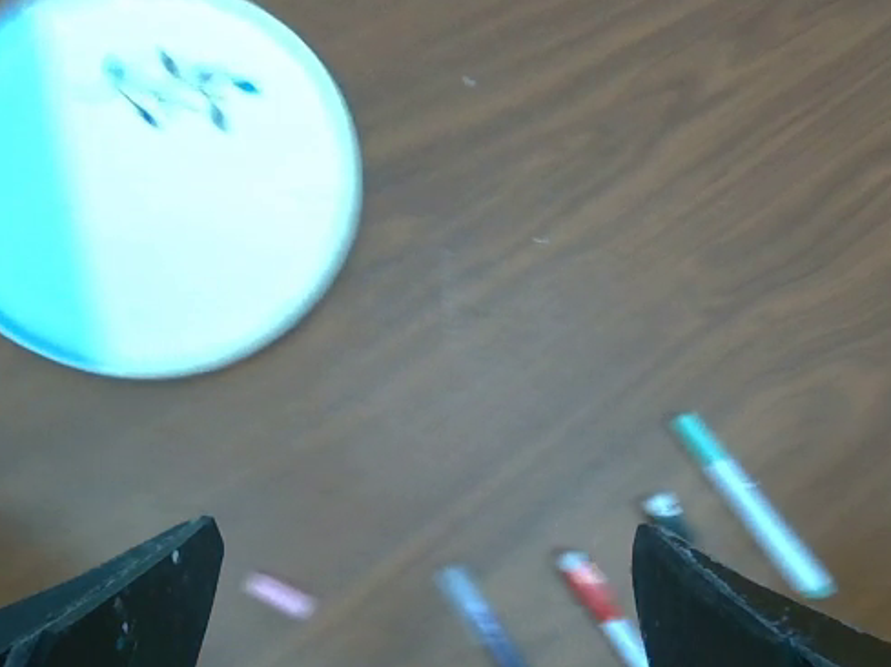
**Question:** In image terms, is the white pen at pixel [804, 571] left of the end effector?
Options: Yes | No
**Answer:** No

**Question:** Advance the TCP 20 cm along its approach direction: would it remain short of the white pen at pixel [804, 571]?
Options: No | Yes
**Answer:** No

